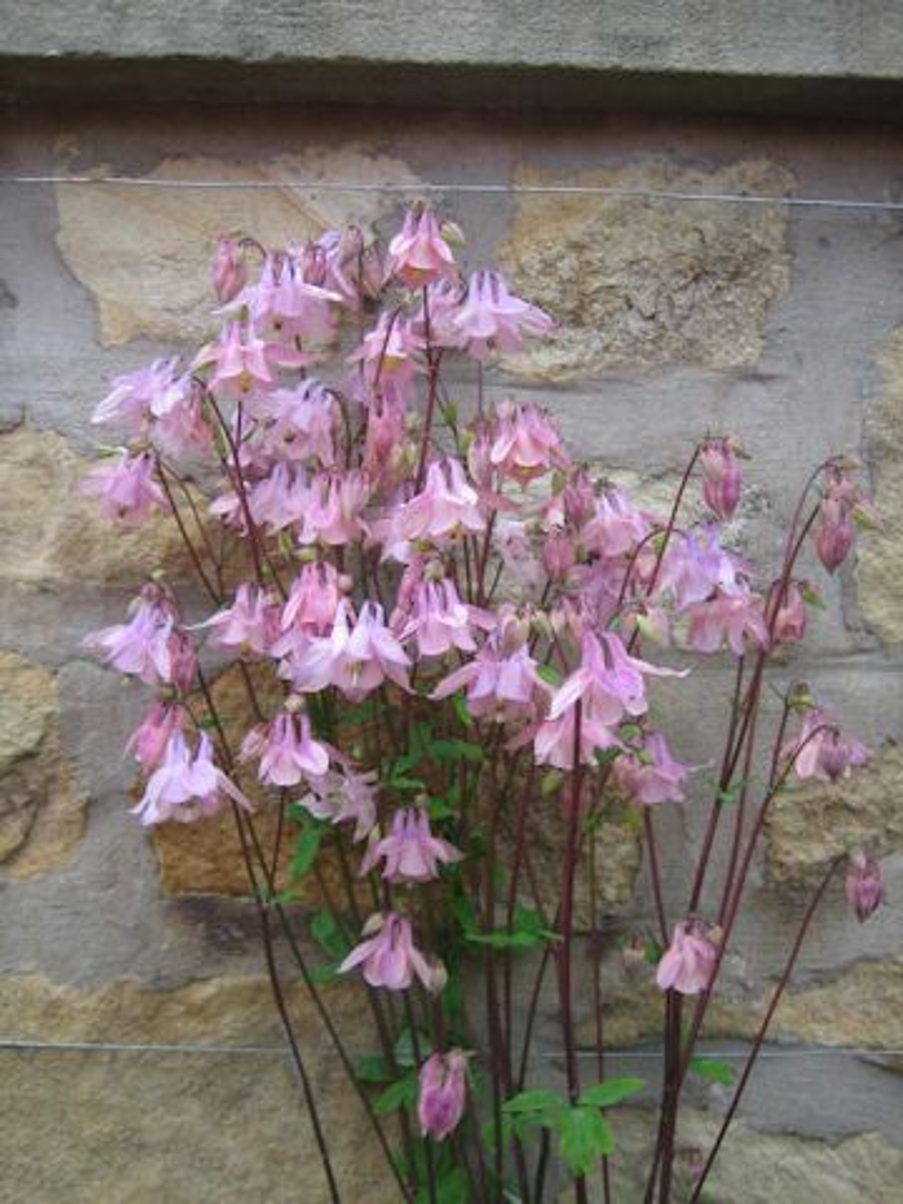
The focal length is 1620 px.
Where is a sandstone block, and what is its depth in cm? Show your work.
Pixel: (648, 269)
Edge pixels: (517, 292), (786, 247)
Apparent span = sqrt((786 - 517)^2 + (292 - 247)^2) = 273 px
Physical span ≈ 18.5 cm
Depth = focal length * physical span / apparent span = 1620 * 18.5 / 273 = 109.8 cm
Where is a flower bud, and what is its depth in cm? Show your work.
Pixel: (442, 1094)
Edge pixels: (435, 1140), (450, 1049)
Apparent span = sqrt((450 - 435)^2 + (1140 - 1049)^2) = 92 px
Physical span ≈ 5.2 cm
Depth = focal length * physical span / apparent span = 1620 * 5.2 / 92 = 91.6 cm
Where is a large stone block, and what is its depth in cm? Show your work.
Pixel: (189, 224)
Edge pixels: (76, 274), (400, 161)
Apparent span = sqrt((400 - 76)^2 + (274 - 161)^2) = 343 px
Physical span ≈ 22.9 cm
Depth = focal length * physical span / apparent span = 1620 * 22.9 / 343 = 108.2 cm
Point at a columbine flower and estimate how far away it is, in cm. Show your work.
Pixel: (186, 786)
Edge pixels: (131, 811), (221, 771)
Apparent span = sqrt((221 - 131)^2 + (811 - 771)^2) = 98 px
Physical span ≈ 5.4 cm
Depth = focal length * physical span / apparent span = 1620 * 5.4 / 98 = 89.3 cm
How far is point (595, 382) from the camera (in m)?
1.089
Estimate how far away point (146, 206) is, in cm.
108.6
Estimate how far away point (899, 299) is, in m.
1.104
